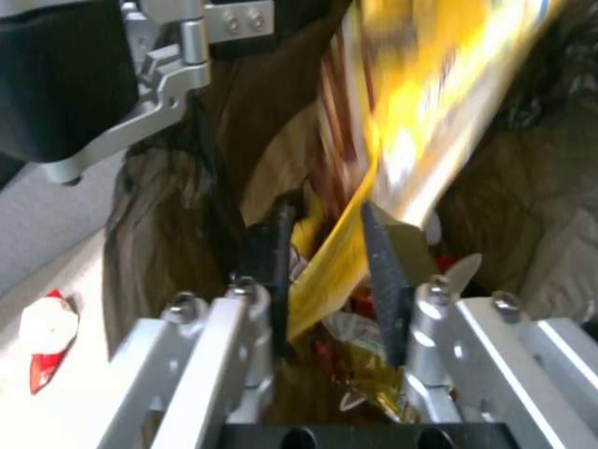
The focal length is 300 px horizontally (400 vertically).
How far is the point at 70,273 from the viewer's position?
2.525 ft

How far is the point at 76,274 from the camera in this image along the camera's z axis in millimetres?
757

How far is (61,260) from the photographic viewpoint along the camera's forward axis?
808 millimetres

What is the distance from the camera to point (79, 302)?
70.7 cm

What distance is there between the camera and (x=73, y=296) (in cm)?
72.6

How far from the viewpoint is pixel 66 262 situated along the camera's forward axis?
0.796 metres

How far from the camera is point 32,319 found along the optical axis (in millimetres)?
645

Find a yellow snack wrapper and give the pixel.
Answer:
[398, 118]

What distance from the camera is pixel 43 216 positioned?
2.355 ft

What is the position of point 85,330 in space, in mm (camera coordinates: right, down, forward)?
(-472, 177, 659)
